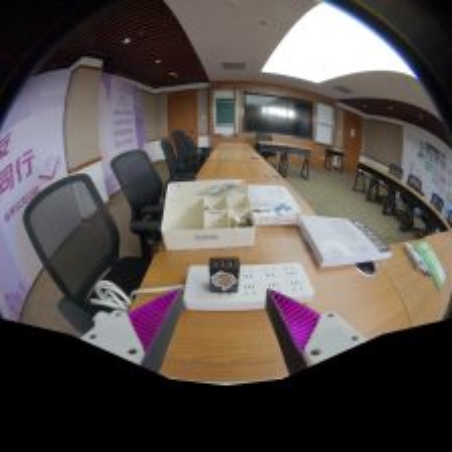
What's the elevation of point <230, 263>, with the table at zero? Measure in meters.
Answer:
0.081
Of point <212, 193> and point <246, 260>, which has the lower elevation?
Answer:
point <246, 260>
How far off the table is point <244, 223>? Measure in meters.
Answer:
0.046
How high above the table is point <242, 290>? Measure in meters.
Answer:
0.028
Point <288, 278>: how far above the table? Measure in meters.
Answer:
0.029
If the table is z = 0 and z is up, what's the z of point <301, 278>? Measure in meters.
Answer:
0.030
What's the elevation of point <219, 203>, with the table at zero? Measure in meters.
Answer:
0.070
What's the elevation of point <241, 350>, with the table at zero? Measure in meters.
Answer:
0.000
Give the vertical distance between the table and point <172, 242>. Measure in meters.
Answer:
0.017
